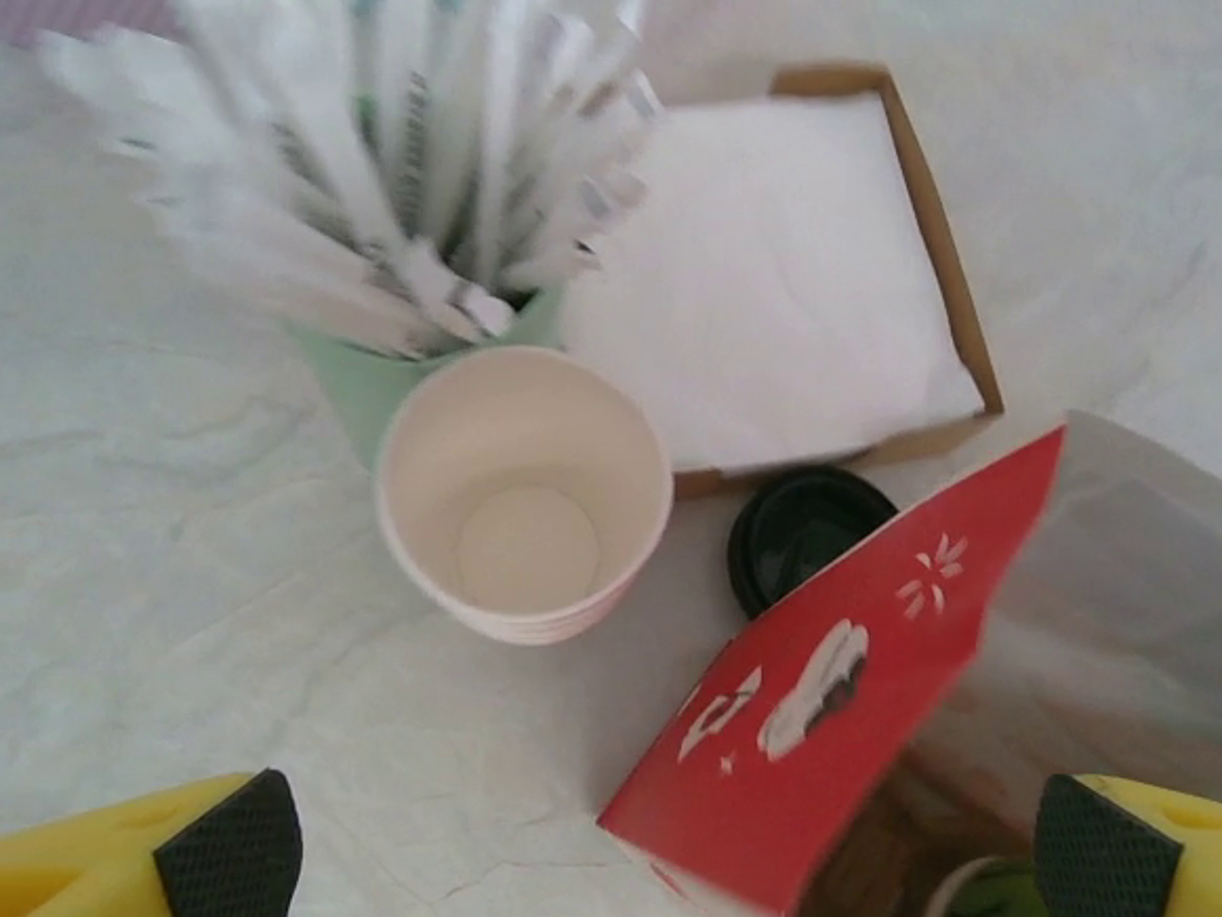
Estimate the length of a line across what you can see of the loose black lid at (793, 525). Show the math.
True size ~ 8.1 cm
Edge pixels: (728, 573), (859, 477)
Apparent size = sqrt((859 - 728)**2 + (573 - 477)**2) = 162 px
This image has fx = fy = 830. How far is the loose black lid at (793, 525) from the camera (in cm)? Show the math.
Depth = focal length * true size / apparent size = 830 * 8.1 / 162 = 41.5 cm
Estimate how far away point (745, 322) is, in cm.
40.9
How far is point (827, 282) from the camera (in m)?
0.420
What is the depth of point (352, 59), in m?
0.260
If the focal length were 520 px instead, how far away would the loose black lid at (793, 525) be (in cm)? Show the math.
Depth = focal length * true size / apparent size = 520 * 8.1 / 162 = 26.0 cm
